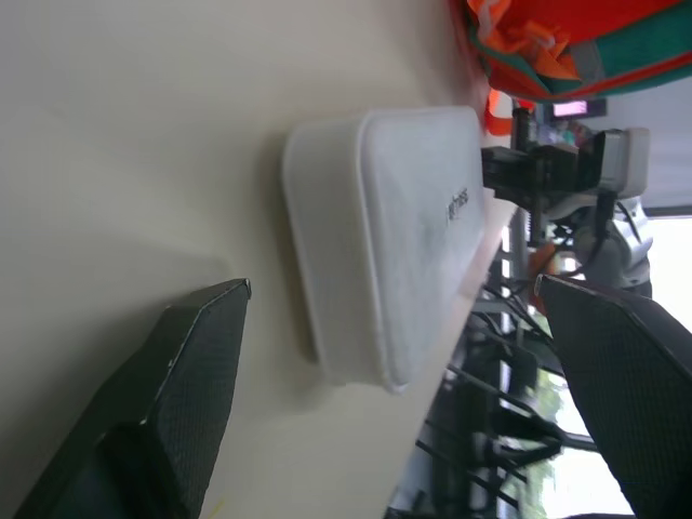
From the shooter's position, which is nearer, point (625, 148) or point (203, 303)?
point (203, 303)

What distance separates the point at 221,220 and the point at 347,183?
0.107ft

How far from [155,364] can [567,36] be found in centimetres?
35.9

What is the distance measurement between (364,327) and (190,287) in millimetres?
47

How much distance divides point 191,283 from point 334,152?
4.7 centimetres

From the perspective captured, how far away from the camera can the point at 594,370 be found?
0.077 meters

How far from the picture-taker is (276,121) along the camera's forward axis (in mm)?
120

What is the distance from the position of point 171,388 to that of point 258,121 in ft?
0.254

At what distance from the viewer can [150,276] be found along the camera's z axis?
0.294ft

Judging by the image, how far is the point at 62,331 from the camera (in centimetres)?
7.5

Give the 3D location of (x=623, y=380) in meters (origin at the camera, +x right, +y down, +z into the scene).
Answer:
(0.045, 0.020, 0.069)

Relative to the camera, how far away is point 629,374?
0.068 metres

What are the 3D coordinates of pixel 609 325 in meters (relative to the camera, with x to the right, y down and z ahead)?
(0.047, 0.012, 0.075)

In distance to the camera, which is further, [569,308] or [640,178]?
[640,178]

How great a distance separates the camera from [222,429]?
7.9 cm

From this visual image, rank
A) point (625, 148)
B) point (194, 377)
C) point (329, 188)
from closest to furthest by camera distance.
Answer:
point (194, 377), point (329, 188), point (625, 148)

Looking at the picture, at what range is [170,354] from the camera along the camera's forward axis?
0.064m

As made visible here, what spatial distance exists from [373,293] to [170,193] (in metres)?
0.056

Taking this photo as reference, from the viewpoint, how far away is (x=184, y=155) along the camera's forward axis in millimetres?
95

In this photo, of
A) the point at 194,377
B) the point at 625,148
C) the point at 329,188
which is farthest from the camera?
the point at 625,148

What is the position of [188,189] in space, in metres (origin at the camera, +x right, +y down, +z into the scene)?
(-0.036, -0.016, 0.097)

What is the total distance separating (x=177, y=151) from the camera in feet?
0.307

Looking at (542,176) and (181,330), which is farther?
(542,176)
